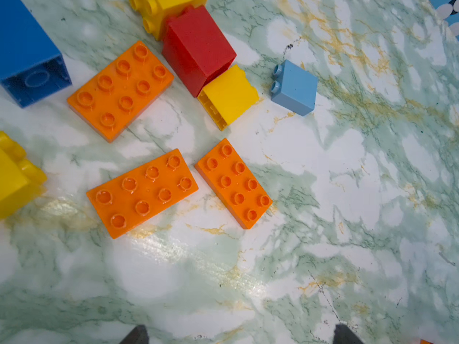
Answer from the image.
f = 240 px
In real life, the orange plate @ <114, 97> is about 6.5 centimeters long.
